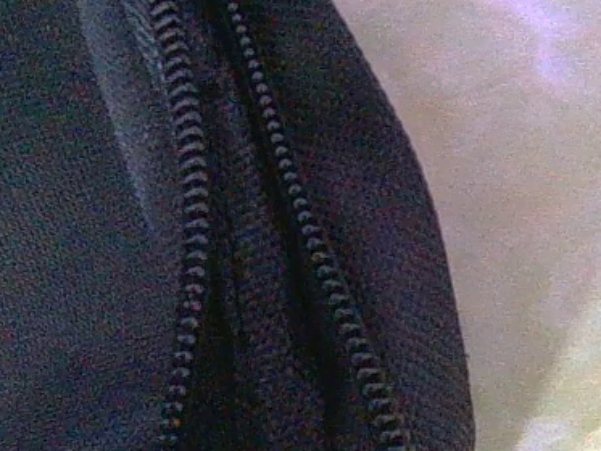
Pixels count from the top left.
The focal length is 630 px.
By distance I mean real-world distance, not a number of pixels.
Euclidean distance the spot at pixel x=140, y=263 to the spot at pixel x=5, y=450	4.5 centimeters
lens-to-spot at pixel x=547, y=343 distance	11.2 centimeters
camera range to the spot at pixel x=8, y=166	13.6 centimeters
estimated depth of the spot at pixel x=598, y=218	11.0 centimeters
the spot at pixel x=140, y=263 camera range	13.1 centimeters
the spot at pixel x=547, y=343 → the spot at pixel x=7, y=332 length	10.6 centimeters
